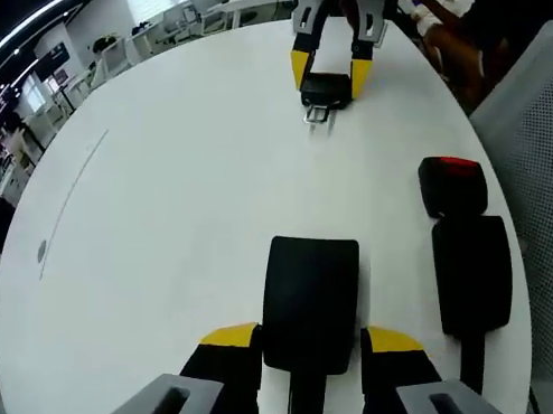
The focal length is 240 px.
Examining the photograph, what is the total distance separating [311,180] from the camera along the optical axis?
191 millimetres

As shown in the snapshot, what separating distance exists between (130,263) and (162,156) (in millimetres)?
126

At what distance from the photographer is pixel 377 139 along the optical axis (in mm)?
202

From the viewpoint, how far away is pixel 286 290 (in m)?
0.121

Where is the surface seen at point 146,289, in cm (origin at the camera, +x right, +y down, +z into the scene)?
(-11.1, 6.7, 17.0)

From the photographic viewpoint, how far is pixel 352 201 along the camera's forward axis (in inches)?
6.84

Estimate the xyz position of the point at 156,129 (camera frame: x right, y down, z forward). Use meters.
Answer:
(-0.169, -0.106, 0.288)

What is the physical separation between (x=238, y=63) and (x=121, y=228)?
319 mm

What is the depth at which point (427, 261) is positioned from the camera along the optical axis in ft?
0.453

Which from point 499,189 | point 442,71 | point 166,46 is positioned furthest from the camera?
point 166,46

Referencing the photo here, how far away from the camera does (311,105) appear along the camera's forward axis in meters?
0.236

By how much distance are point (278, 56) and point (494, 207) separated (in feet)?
1.227

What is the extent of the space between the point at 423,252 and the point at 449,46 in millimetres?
957

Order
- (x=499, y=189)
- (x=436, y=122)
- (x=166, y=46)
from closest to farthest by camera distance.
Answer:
(x=499, y=189) < (x=436, y=122) < (x=166, y=46)

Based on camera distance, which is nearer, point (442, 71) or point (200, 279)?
point (200, 279)

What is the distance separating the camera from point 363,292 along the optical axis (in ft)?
0.455

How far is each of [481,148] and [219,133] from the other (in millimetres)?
285

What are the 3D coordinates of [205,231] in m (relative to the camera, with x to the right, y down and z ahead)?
(-0.058, 0.019, 0.186)

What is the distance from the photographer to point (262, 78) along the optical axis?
299 mm

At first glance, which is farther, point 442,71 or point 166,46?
point 166,46

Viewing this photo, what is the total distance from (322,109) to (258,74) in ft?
0.466

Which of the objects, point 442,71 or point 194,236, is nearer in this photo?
point 194,236

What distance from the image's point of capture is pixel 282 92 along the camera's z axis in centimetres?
27.0
